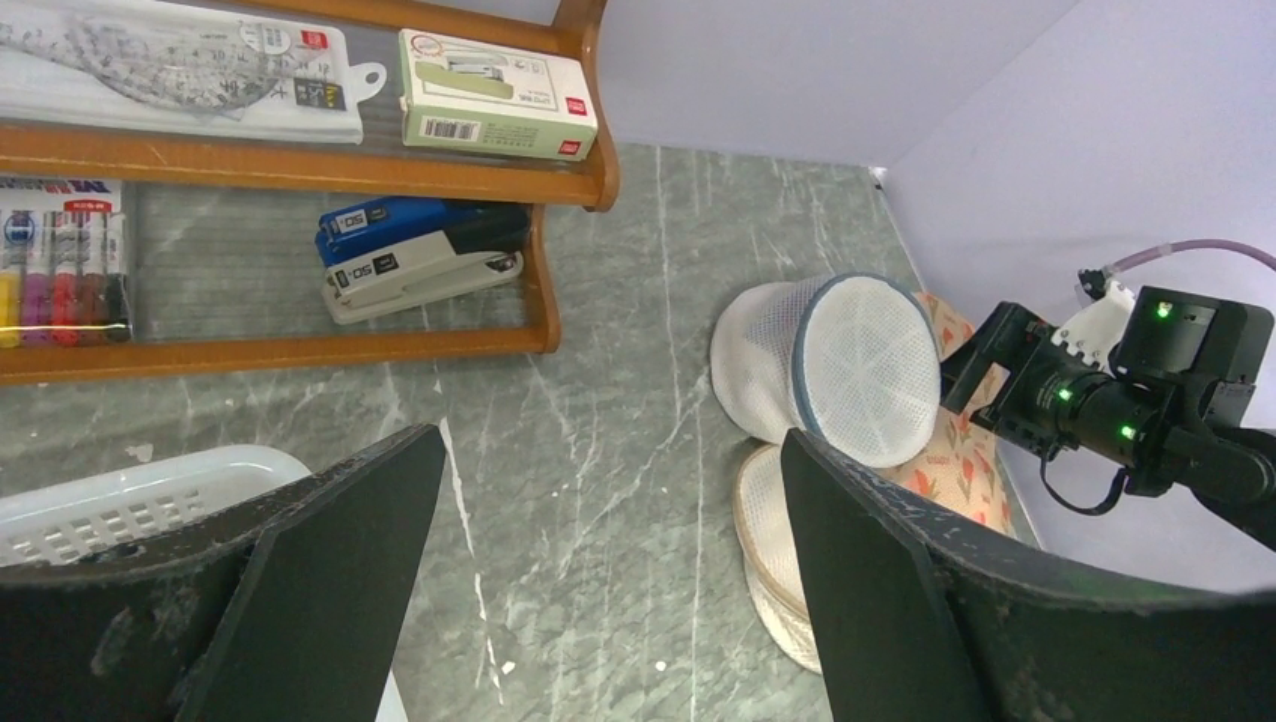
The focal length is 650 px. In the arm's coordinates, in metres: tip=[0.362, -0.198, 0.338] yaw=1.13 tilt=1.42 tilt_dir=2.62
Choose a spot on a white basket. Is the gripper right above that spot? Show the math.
White basket: at (68, 519)
Spot straight below the gripper: (407, 620)
Offset right in the image ≈ -0.162 m
Offset up in the image ≈ 0.019 m
Image right, in the arm's axes = (cos(yaw), sin(yaw)) = (cos(1.13), sin(1.13)) = (0.427, 0.904)
Image up, in the arm's axes = (-sin(yaw), cos(yaw)) = (-0.904, 0.427)
Move = offset right × image right + offset up × image up = -0.162 × (0.427, 0.904) + 0.019 × (-0.904, 0.427) = (-0.086, -0.138) m
New position = tip + move = (0.362, -0.198) + (-0.086, -0.138) = (0.276, -0.336) m
Distance to move = √((-0.086)² + (-0.138)²) = 0.163 m
Lined up (within 0.02 m)? 0.163 ≥ 0.02, so no
